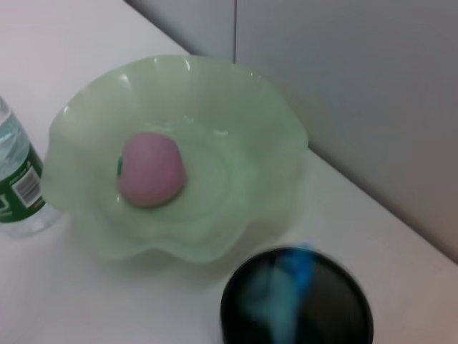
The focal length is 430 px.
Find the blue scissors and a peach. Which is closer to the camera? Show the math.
Blue scissors: pixel (293, 276), depth ≈ 26.5 cm
Peach: pixel (150, 170), depth ≈ 35.7 cm
Depths: 26.5 < 35.7
Closer to the camera: blue scissors
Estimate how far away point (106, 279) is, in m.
0.354
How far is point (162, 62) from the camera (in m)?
0.415
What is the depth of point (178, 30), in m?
0.520
